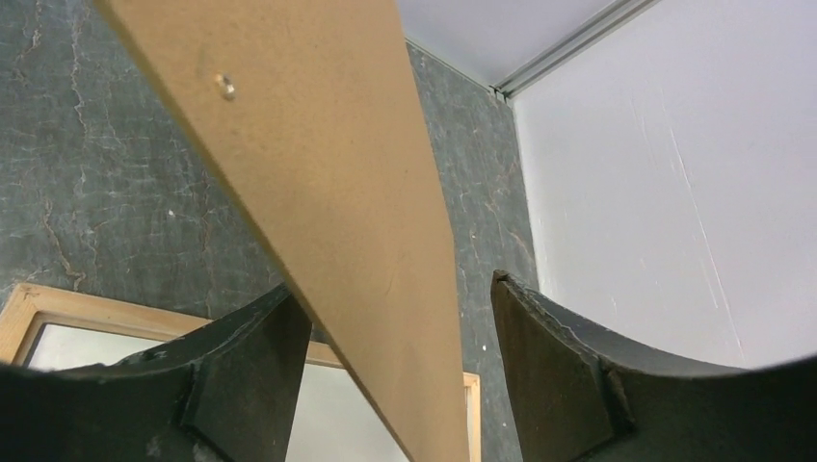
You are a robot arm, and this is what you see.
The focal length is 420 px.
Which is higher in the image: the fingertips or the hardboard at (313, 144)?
The hardboard at (313, 144)

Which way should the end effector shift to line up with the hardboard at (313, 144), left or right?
Left

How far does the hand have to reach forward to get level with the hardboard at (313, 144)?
0.5 centimetres

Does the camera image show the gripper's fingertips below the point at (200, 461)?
No

